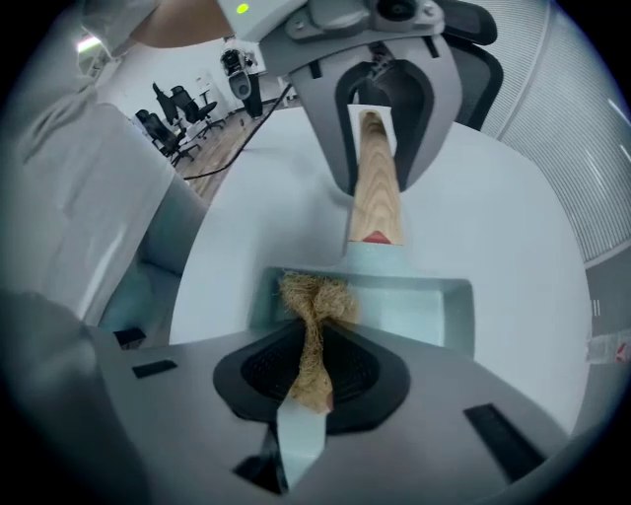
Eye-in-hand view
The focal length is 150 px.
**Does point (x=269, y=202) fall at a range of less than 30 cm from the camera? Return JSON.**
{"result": true}

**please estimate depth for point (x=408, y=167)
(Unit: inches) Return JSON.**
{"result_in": 3.7}

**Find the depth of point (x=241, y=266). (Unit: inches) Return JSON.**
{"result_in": 5.8}

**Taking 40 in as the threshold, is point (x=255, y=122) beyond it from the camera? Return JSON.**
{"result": true}

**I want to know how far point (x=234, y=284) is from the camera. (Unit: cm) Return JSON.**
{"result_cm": 14.1}

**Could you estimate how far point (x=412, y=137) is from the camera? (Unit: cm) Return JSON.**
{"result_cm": 8.0}

